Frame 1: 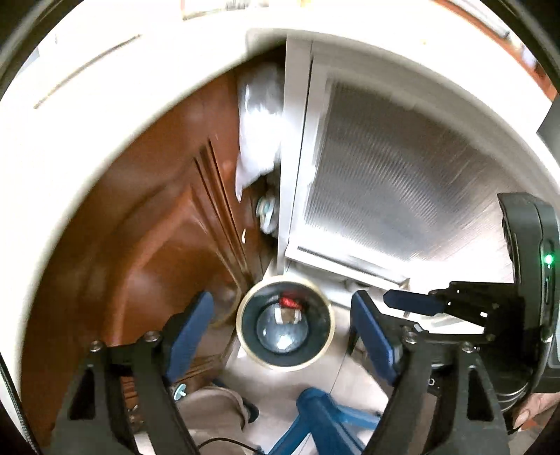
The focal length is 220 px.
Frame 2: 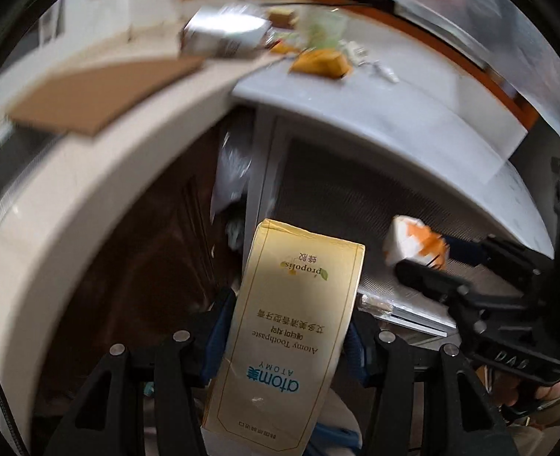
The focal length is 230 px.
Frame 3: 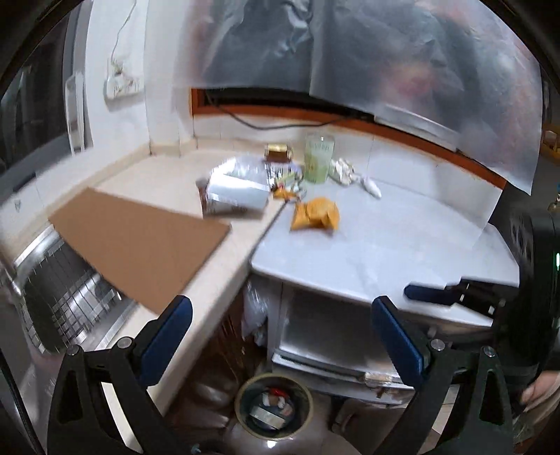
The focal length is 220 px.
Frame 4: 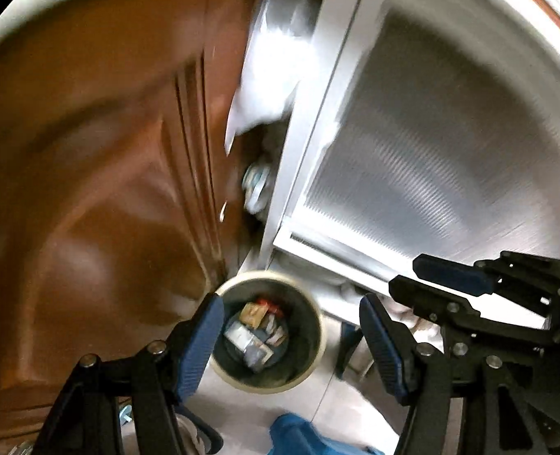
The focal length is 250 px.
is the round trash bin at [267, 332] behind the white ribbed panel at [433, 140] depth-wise Yes.
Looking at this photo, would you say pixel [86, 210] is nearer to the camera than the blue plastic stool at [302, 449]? Yes.
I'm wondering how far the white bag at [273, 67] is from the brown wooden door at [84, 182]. Approx. 13.1 cm.
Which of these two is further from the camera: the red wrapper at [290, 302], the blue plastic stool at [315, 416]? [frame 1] The red wrapper.
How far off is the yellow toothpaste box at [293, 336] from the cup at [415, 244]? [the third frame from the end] Approx. 10.1 cm.
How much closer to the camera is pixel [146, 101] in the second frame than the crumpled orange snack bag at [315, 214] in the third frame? 18.0 cm.
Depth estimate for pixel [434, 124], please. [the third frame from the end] Approx. 24.4 cm.
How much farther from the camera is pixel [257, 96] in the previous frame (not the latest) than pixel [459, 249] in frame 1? 26.4 cm.
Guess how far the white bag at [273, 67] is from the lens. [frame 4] Approx. 14.2 cm.
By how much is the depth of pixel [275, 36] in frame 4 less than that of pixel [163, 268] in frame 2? 12.9 cm.
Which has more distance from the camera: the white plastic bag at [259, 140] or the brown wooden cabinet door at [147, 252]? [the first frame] The white plastic bag.
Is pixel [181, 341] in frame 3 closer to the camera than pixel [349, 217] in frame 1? Yes.
